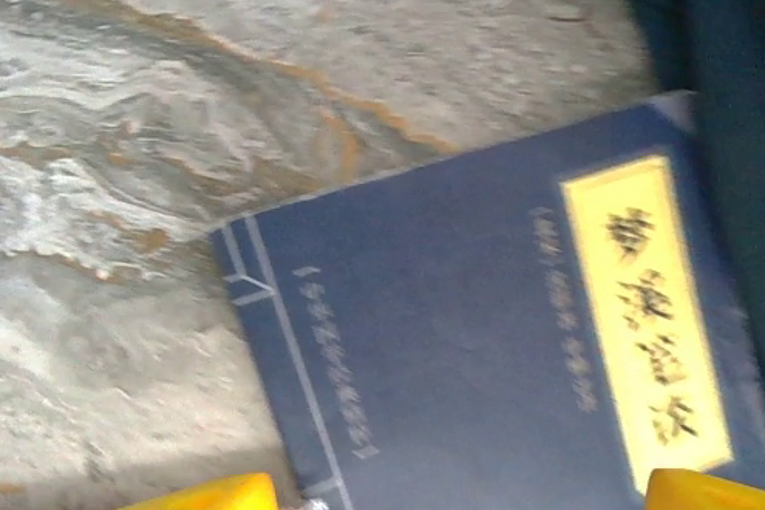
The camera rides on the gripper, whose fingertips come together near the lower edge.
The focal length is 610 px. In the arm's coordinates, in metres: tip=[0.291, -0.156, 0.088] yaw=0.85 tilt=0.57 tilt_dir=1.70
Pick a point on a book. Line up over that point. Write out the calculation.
Book: pixel (489, 416)
Going straight down, the gripper lands at: (361, 416)
Gap right in the image ~ 0.032 m
Gap up in the image ~ -0.003 m
Image right, in the arm's axes = (cos(yaw), sin(yaw)) = (cos(0.85), sin(0.85)) = (0.660, 0.751)
Image up, in the arm's axes = (-sin(yaw), cos(yaw)) = (-0.751, 0.660)
Move = gap right * image right + gap up * image up = 0.032 * (0.660, 0.751) + (-0.003) * (-0.751, 0.660) = (0.023, 0.022) m
Target = tip + move = (0.291, -0.156) + (0.023, 0.022) = (0.314, -0.134) m
Distance to move = sqrt(0.023**2 + 0.022**2) = 0.032 m
Lined up before moving (within 0.02 m)? 0.032 >= 0.02, so no
